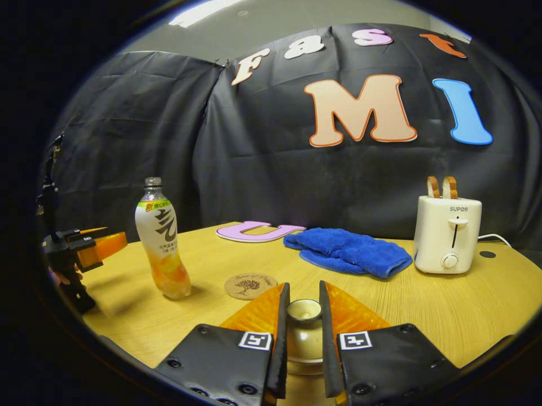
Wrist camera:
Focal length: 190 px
Input: What depth does the camera see point column 295, row 210 at?
Output: 710 millimeters
Input: Now determine: point column 429, row 250 or point column 212, row 237, which is farther from the camera?
Output: point column 212, row 237
Input: Range to point column 213, row 194?
Output: 996 millimeters
Input: Find the depth of point column 324, row 185.
Output: 617 millimeters
Input: Could you estimate how far point column 282, row 233 is from the camera?
Output: 671 millimeters
